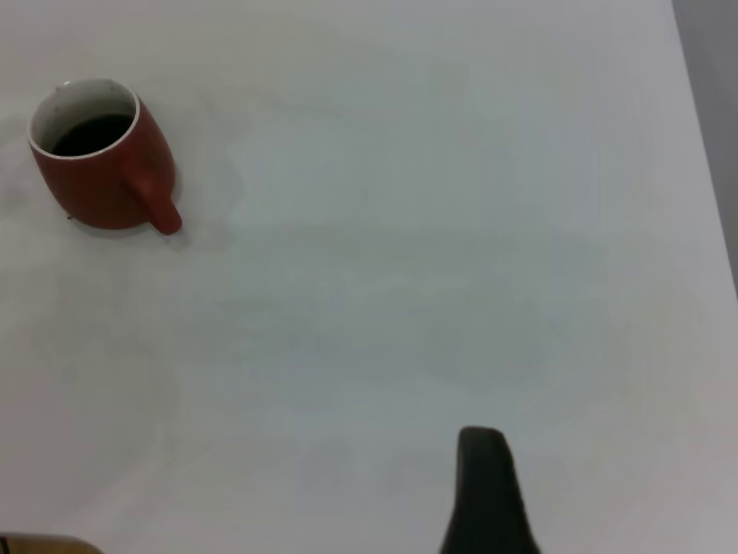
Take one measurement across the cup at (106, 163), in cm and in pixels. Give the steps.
Actual span ≈ 8.7 cm
Edges: (51, 192), (163, 135)
Span in pixels = sqrt((163 - 51)^2 + (192 - 135)^2) = 126 px
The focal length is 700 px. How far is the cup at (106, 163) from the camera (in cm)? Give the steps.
Distance from the camera = focal length * actual span / span in pixels = 700 * 8.7 / 126 = 48.3 cm
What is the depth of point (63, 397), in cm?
48.9
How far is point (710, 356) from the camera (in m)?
0.506
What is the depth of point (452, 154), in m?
0.593
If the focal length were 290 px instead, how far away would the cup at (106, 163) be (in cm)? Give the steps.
Distance from the camera = focal length * actual span / span in pixels = 290 * 8.7 / 126 = 20.0 cm
